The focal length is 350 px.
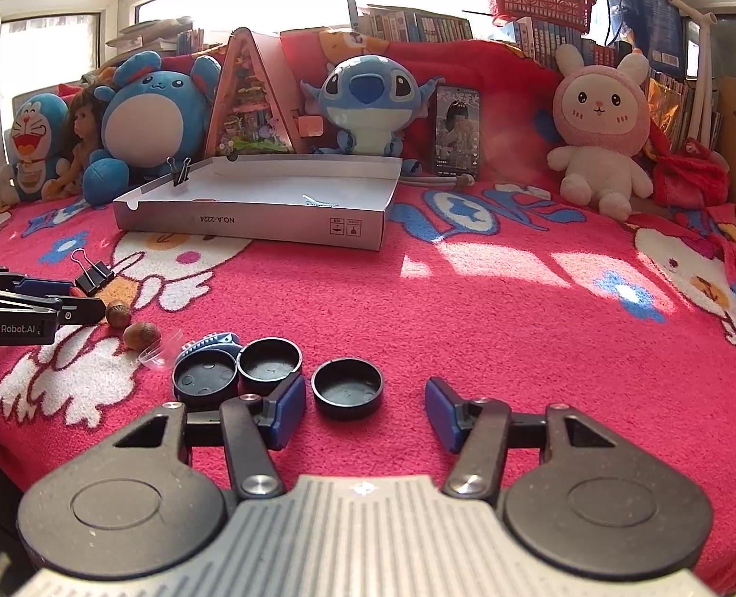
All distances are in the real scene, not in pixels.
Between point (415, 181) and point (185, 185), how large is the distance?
32.2 cm

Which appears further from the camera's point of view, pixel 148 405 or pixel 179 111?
pixel 179 111

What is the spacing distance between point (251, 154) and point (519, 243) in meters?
0.41

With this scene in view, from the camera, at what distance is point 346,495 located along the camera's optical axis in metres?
0.05

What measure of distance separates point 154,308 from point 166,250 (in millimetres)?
97

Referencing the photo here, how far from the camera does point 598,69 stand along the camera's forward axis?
0.37m

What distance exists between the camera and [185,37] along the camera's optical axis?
481 mm

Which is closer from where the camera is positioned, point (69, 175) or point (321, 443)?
point (321, 443)

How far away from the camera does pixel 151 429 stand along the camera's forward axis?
0.241ft

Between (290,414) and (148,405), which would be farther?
(148,405)

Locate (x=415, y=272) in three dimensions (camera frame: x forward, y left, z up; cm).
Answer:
(26.7, -3.6, 1.9)

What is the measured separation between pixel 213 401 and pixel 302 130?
466 millimetres

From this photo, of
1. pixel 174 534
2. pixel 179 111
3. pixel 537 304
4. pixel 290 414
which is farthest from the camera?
pixel 179 111

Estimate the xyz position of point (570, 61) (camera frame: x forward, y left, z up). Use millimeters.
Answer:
(434, -347, 404)

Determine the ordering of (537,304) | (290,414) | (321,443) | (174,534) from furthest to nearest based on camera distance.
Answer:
(537,304) > (321,443) > (290,414) > (174,534)

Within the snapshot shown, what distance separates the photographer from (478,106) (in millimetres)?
502

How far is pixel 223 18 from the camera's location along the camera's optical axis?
649 mm

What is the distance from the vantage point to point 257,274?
10.20 inches

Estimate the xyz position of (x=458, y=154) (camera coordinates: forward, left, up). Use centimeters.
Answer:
(52.1, -14.3, 22.7)

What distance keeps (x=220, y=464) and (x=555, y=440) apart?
121 mm

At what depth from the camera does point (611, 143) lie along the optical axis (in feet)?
1.31

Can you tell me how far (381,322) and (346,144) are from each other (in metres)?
0.35

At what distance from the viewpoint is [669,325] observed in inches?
8.51
